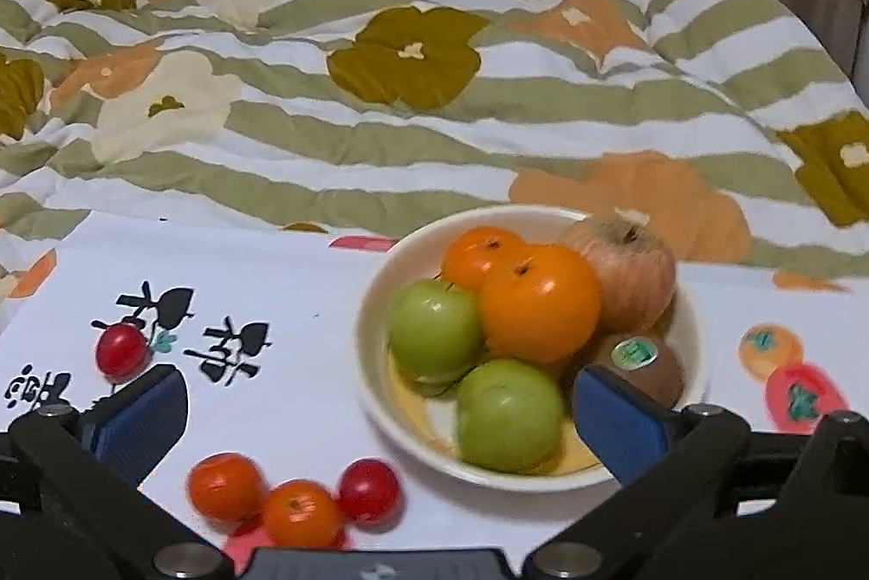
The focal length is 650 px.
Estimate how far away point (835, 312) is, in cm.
35.1
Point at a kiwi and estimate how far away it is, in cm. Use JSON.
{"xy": [637, 357], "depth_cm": 29.7}
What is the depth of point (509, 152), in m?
0.820
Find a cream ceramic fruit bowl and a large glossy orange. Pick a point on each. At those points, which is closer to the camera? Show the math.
Cream ceramic fruit bowl: pixel (420, 415), depth ≈ 33.3 cm
Large glossy orange: pixel (541, 306), depth ≈ 28.9 cm
Comparison: 28.9 < 33.3
Closer to the camera: large glossy orange
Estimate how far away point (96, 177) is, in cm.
90.1
